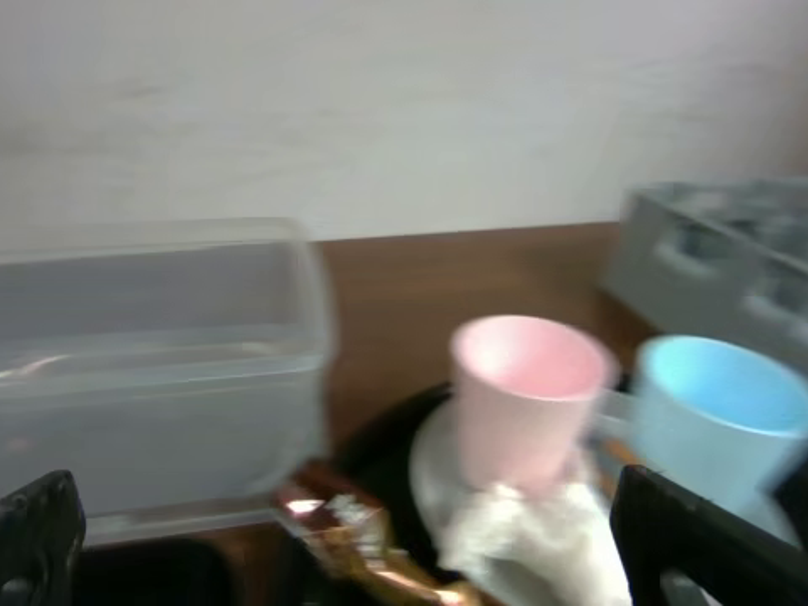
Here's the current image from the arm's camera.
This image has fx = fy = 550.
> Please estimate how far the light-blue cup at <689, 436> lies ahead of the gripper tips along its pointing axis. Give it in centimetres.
13.5 centimetres
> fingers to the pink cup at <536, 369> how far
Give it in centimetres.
24.8 centimetres
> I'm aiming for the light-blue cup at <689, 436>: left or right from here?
right
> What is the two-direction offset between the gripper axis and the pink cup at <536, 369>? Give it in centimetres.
10.8 centimetres to the right, then 10.2 centimetres down
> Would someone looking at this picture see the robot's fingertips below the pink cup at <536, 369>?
yes
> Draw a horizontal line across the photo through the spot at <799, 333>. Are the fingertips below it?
yes
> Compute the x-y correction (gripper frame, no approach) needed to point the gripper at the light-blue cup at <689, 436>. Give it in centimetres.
16.3 centimetres to the right, then 9.9 centimetres down
